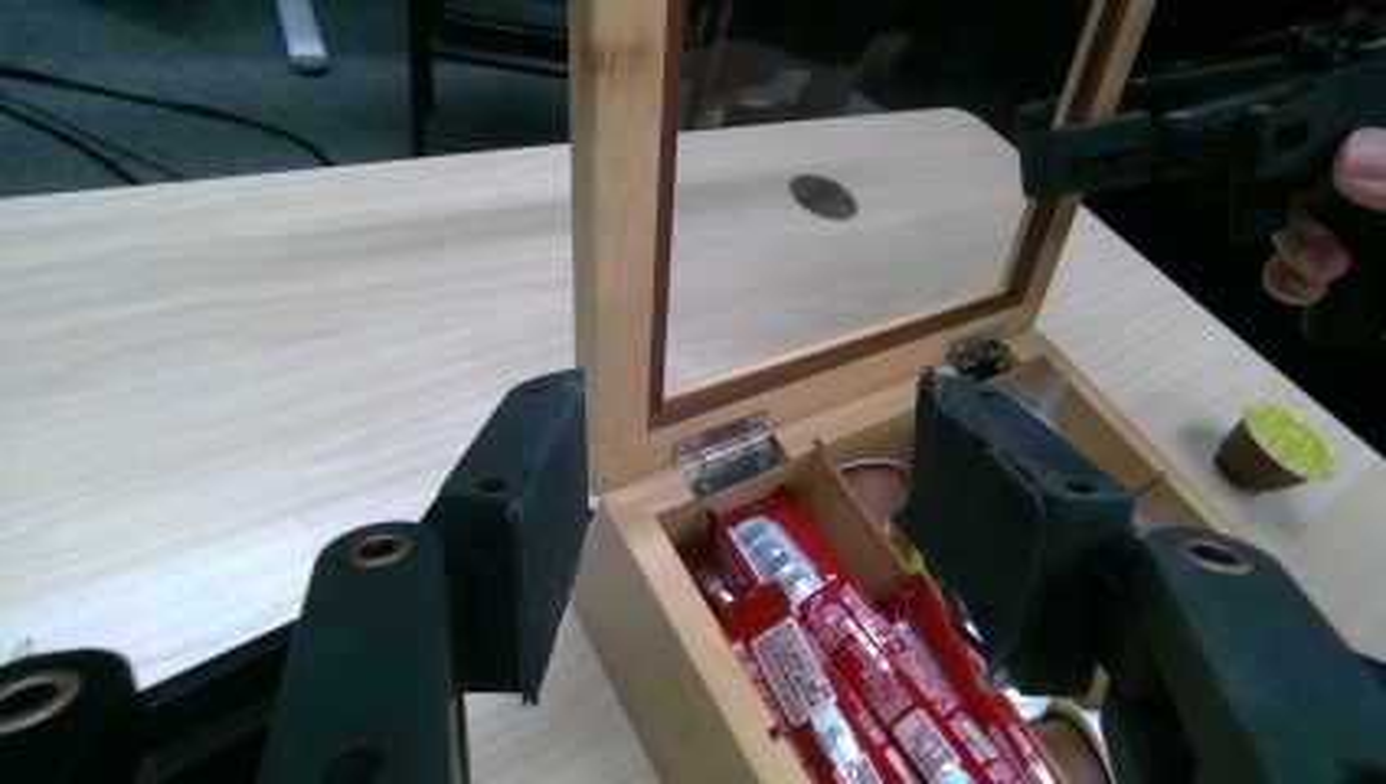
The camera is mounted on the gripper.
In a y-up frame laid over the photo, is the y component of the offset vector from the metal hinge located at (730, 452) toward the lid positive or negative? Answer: positive
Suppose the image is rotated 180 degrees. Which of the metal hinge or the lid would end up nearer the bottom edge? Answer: the lid
